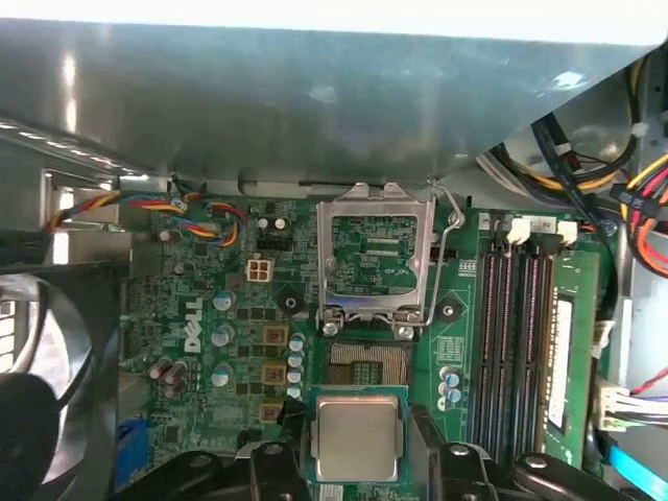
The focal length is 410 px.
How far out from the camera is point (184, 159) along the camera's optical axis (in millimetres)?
155

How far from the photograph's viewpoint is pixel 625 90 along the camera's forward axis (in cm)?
20.4

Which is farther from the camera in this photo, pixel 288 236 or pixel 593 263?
pixel 288 236

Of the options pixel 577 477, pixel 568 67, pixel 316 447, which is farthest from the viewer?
pixel 316 447

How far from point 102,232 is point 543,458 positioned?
0.172 metres

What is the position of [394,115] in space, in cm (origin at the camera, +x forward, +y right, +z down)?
(9.0, 1.3, -3.1)

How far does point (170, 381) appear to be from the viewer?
0.614ft

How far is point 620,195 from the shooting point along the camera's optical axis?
0.168m

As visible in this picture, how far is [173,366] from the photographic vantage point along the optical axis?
0.194 meters

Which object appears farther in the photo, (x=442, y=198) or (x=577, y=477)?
(x=442, y=198)

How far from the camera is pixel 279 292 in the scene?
0.650ft

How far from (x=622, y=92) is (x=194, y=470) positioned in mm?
246

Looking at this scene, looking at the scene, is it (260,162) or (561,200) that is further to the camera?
(561,200)

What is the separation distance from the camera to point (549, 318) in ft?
0.619

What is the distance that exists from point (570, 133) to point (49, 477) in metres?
0.260

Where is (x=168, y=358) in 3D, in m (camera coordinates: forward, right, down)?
(0.199, -0.080, 0.050)

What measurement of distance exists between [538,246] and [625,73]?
95mm

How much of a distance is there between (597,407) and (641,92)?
0.496ft

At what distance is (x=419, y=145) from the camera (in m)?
0.116

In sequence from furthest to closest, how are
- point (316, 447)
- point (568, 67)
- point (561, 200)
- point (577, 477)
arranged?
point (561, 200) → point (316, 447) → point (577, 477) → point (568, 67)

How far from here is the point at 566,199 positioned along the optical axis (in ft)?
0.621

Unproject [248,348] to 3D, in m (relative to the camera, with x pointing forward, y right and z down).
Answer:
(0.199, -0.041, 0.045)

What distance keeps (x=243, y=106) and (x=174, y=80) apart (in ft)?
0.054
